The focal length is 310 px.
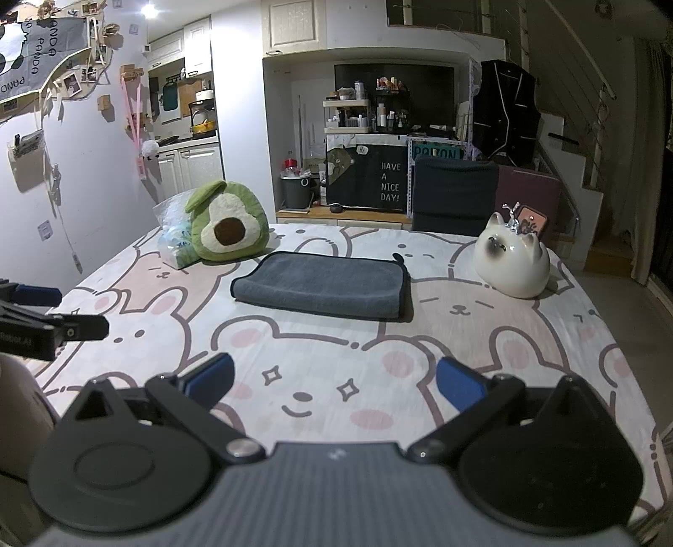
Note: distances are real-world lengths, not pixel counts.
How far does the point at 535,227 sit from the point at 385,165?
1802mm

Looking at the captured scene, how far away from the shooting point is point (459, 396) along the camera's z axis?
109 mm

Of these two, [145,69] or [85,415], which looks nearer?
[85,415]

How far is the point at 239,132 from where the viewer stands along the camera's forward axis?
2.120 metres

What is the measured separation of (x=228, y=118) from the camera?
6.781 ft

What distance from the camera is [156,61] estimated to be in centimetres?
191.4

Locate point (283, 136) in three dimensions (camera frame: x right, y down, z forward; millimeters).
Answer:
(-433, -1222, 2329)

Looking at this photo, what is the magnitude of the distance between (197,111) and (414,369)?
114.95 inches

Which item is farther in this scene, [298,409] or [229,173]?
[229,173]

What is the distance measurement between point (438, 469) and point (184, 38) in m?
2.987

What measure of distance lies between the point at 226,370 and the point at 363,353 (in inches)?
12.81

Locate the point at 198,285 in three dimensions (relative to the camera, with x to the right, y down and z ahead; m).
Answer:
(-0.282, 0.000, 0.594)

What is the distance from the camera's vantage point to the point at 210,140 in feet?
7.267

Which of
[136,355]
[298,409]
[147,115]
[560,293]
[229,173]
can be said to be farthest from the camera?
[229,173]

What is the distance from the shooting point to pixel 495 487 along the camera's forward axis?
0.041 meters

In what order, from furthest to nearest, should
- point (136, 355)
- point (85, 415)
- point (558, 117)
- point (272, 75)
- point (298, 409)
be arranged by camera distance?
point (272, 75), point (558, 117), point (136, 355), point (298, 409), point (85, 415)

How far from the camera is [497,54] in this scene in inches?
55.32

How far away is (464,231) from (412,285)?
36.77 inches

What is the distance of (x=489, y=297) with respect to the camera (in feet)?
1.715

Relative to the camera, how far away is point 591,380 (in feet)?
1.079

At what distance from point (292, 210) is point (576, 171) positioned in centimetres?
224.6

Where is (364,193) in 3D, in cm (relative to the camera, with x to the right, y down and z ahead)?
(21.3, -69.9, 229.7)

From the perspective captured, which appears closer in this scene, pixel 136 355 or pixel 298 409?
pixel 298 409
